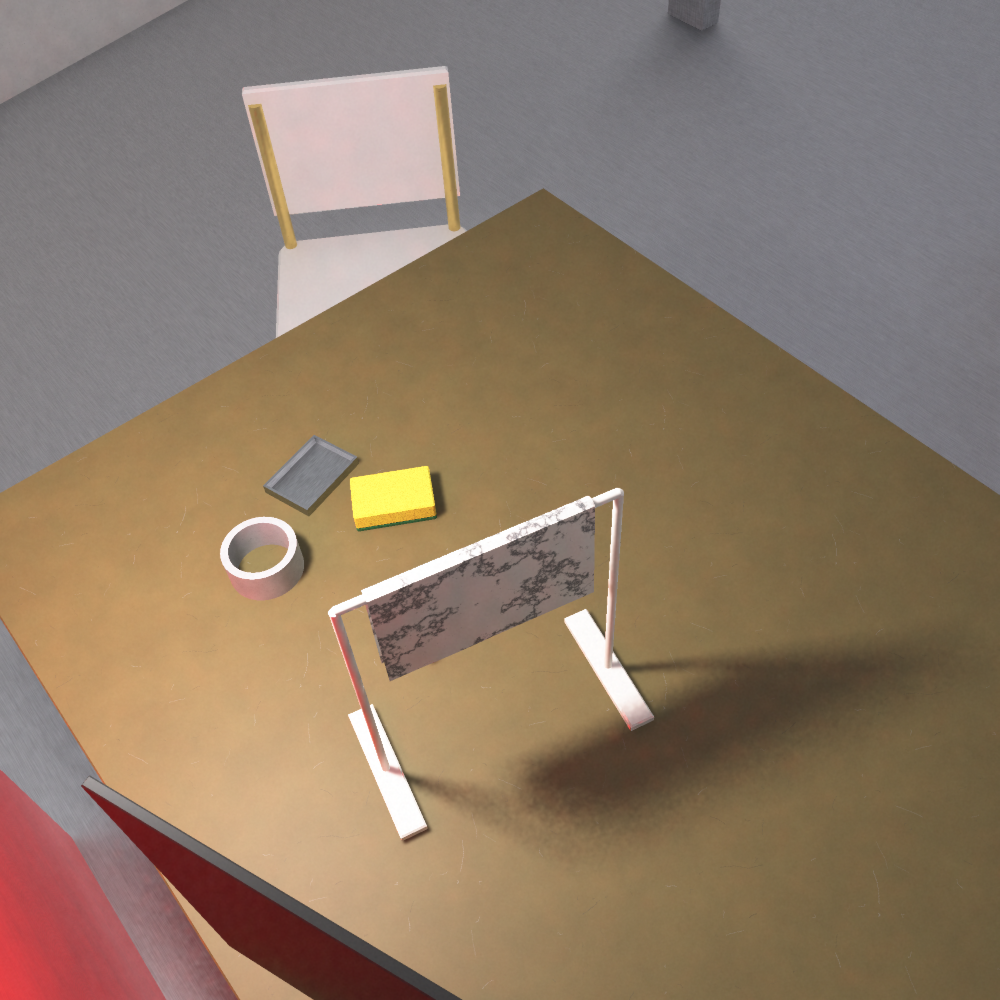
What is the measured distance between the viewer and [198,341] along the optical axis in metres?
2.919

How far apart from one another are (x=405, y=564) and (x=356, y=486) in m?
0.128

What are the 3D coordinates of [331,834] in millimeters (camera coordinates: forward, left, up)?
(1126, 181, -359)

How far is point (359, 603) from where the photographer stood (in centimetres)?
90.0

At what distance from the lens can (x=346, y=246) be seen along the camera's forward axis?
241.7cm

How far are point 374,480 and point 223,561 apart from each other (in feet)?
0.725

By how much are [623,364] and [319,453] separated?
0.457 m

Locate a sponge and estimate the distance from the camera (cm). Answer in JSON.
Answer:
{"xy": [392, 498], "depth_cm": 136.2}

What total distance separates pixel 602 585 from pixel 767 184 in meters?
2.305

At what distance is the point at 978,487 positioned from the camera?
4.475 ft

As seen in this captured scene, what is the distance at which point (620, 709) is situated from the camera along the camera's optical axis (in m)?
1.187

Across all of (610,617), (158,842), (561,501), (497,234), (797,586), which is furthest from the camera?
(497,234)

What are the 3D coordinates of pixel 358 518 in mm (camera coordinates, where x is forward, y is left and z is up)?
(1348, 182, -24)

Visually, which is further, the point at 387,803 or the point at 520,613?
the point at 387,803

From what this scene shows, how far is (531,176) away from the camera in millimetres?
3305

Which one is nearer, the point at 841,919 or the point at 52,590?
the point at 841,919

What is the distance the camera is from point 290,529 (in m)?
1.319

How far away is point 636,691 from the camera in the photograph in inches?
47.15
